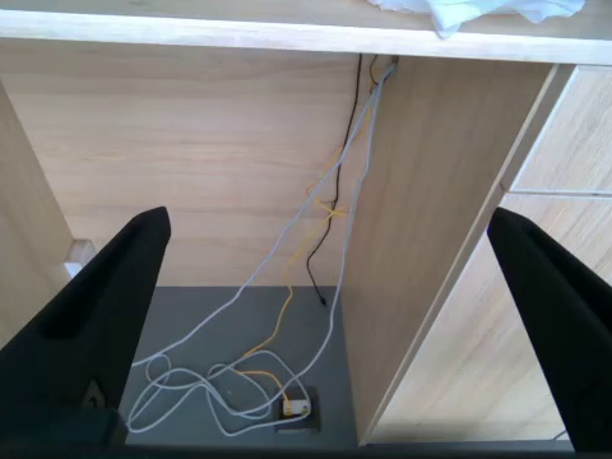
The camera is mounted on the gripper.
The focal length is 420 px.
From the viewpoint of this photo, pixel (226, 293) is 45.2 in away.
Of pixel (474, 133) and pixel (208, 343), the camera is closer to pixel (474, 133).
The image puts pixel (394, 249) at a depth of 27.6 in.
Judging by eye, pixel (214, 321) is 43.2 in from the camera.
